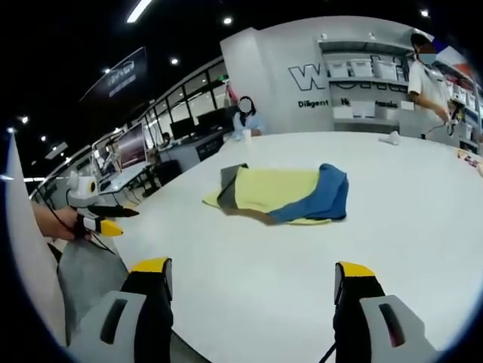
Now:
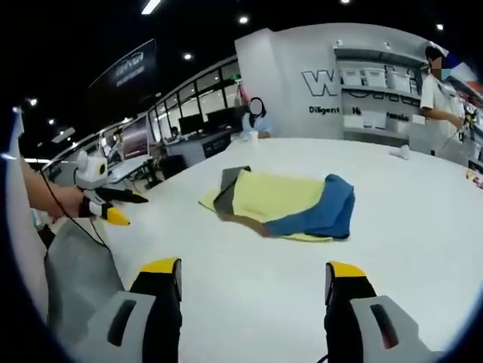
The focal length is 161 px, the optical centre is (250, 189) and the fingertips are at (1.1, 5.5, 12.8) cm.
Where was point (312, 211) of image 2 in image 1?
[309, 198]
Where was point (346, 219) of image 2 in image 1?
[341, 202]
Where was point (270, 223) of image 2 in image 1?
[273, 212]
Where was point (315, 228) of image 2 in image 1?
[314, 212]
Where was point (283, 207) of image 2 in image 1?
[283, 197]
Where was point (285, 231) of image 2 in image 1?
[288, 217]
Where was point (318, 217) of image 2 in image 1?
[317, 203]
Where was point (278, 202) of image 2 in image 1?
[278, 193]
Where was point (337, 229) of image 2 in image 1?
[335, 211]
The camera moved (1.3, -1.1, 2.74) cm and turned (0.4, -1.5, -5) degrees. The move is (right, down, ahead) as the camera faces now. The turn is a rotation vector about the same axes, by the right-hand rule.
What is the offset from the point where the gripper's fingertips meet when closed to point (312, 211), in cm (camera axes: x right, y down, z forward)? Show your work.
Match in image 1: (309, 198)
Lens distortion: small
Without the rotation = (309, 198) rotated by (-0.4, 1.5, 5) degrees = (313, 205)
Parallax in y = 205 - 211 = -6 px, too small to triangulate
Estimated depth ≈ 32.7 cm
Right of the camera ≈ 13.3 cm
Down from the camera ≈ 4.8 cm
From the fingertips = (right, down, depth) - fingertips = (13.3, 4.8, 32.7) - (1.1, 5.5, 12.8) = (12.2, -0.7, 19.9) cm
Between the fingers? no
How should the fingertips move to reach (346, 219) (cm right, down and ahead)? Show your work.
Match in image 1: (341, 202)
Lens distortion: too large to triangulate
Estimated depth ≈ 28.8 cm
Right of the camera ≈ 19.9 cm
Down from the camera ≈ 6.4 cm
From the fingertips = (right, down, depth) - fingertips = (19.9, 6.4, 28.8) - (1.1, 5.5, 12.8) = (18.8, 0.9, 16.0) cm
Between the fingers? no
